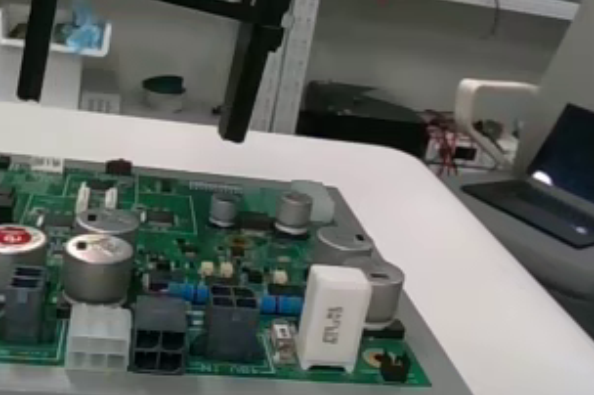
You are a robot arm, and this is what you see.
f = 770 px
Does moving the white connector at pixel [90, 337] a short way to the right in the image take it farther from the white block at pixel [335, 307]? No.
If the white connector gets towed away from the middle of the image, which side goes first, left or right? Left.
